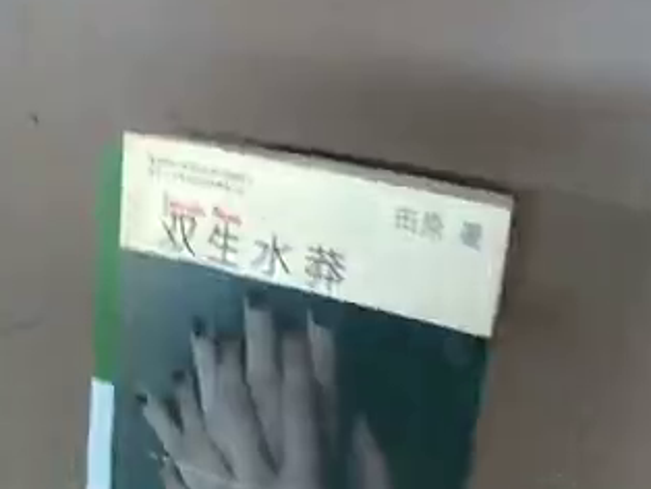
The picture puts the spot at pixel (585,479) at a depth of 14.0 inches.
In this image, the spot at pixel (9,344) is behind the spot at pixel (295,100) by roughly 3.4 inches.
The spot at pixel (9,344) and the spot at pixel (612,108) are 13.4 inches apart.
Measured in 3D, the distance from the spot at pixel (542,392) to the spot at pixel (585,479) is 1.7 inches.
The distance from the spot at pixel (295,100) to the spot at pixel (202,13) is 2.4 inches.
